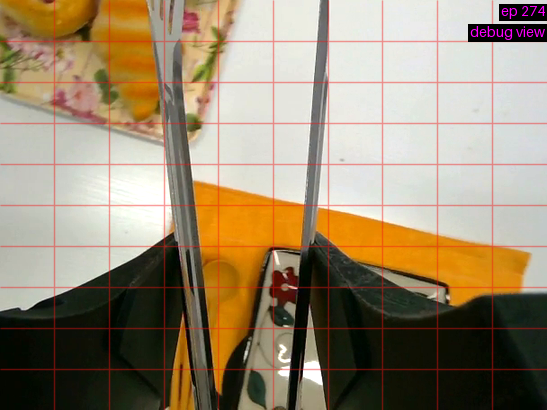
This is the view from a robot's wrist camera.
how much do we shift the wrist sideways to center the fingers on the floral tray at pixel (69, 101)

Around 7.2 in to the left.

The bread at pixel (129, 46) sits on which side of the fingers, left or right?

My answer: left.

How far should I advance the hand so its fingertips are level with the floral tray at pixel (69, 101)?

About 8.4 in, forward only.

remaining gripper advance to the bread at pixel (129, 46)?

8.6 in forward.

